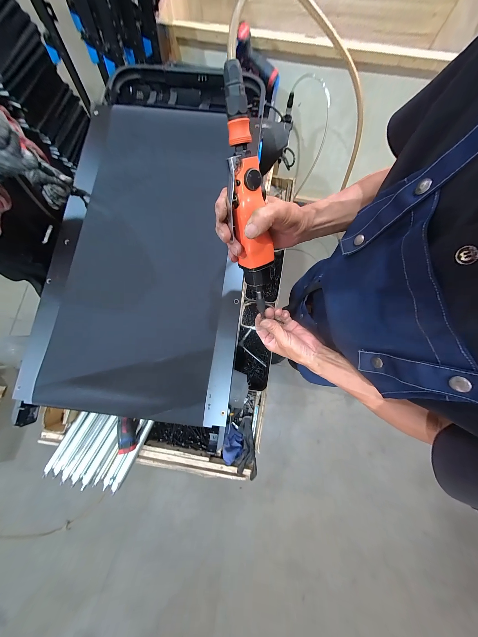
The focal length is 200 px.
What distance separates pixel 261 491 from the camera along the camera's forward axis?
126.0 centimetres

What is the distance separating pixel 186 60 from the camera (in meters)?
0.849

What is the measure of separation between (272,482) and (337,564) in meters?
0.493

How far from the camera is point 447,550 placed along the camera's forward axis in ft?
3.671

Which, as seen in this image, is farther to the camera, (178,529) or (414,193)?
(178,529)

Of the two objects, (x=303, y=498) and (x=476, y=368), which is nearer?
(x=476, y=368)

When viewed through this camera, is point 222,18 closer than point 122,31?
No

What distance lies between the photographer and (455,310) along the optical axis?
180 mm

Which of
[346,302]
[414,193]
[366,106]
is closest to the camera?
[414,193]

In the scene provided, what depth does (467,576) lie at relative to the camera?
3.530 ft

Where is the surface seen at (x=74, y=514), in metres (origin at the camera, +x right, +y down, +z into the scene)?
(-0.976, 1.163, 1.203)

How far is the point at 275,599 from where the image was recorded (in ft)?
3.245

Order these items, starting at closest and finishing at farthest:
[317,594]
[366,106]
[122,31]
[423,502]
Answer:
[122,31] < [366,106] < [317,594] < [423,502]

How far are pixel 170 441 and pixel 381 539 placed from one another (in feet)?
4.636

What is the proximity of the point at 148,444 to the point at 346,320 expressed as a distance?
0.781m

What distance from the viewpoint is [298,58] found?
79.4 centimetres

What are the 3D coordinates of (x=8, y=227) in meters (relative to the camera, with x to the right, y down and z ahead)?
(-0.677, -0.267, 0.596)

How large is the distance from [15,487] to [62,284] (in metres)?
1.726

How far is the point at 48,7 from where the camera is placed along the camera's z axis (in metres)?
0.643

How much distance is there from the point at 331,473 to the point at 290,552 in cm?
46.3

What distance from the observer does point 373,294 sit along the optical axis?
0.878 ft

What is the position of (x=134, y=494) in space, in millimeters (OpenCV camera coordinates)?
(-663, 1124, 1293)

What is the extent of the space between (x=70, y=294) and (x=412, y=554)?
2041 mm
